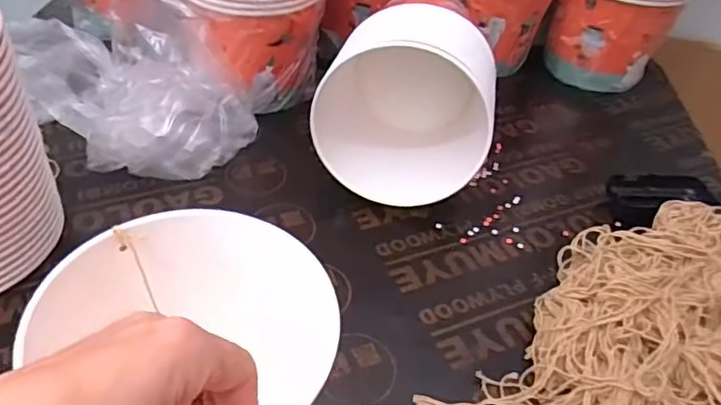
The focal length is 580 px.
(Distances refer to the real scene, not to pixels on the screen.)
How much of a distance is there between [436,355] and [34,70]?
514 mm

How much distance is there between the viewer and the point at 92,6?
76.6 cm

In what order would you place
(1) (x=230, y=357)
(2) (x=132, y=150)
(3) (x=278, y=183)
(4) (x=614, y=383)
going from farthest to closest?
(3) (x=278, y=183), (2) (x=132, y=150), (4) (x=614, y=383), (1) (x=230, y=357)

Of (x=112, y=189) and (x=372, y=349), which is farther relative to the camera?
(x=112, y=189)

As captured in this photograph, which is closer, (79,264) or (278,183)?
(79,264)

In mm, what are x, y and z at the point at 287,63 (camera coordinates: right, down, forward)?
(-85, -160, 665)

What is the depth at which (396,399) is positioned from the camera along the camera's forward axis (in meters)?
0.435

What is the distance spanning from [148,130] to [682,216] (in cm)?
50.5

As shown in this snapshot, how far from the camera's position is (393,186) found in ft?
1.938

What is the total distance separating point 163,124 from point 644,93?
66.3 cm

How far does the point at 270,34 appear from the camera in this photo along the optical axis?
0.624 m

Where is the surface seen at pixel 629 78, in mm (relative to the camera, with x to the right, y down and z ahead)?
(373, -171, 815)

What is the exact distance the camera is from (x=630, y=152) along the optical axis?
75.1 centimetres

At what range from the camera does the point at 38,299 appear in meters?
0.307

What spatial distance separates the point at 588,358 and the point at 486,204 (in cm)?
21.0

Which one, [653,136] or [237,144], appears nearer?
[237,144]

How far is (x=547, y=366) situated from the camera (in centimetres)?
44.0

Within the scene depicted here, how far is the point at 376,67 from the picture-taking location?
0.629 metres

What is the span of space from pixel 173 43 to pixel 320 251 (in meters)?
0.312

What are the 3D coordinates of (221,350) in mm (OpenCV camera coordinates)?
(-58, 62, 241)

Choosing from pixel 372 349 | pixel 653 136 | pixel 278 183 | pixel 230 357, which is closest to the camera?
pixel 230 357

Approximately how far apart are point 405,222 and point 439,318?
118 millimetres

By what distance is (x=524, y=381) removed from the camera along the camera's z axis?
0.457 m
